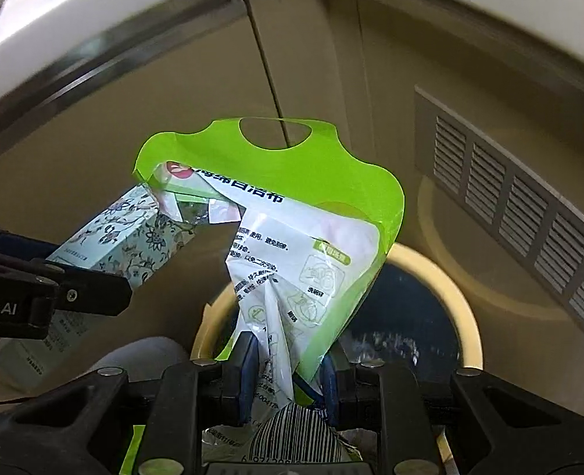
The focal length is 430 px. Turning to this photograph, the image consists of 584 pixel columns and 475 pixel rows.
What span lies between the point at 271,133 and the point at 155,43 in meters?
0.15

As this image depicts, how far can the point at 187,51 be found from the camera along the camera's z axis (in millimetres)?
308

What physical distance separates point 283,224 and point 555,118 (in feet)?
0.52

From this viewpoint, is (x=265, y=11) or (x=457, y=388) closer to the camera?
(x=457, y=388)

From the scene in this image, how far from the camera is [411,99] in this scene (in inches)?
12.43

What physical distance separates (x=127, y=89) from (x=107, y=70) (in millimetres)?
25

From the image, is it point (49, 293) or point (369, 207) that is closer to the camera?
point (49, 293)

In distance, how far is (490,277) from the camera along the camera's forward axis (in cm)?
35.0

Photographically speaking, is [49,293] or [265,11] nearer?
[49,293]

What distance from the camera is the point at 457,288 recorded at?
16.26 inches

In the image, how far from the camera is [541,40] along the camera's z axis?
0.554 feet

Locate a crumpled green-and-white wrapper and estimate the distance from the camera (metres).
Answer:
(294, 249), 0.147 metres

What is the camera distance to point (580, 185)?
0.20m

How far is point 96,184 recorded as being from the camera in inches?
13.40

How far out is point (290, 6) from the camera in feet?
1.07

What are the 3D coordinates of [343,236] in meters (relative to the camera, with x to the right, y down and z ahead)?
(0.018, 0.000, 0.152)

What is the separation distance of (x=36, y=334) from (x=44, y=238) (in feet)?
0.86

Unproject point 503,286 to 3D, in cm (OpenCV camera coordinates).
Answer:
(17.8, 4.1, 33.5)
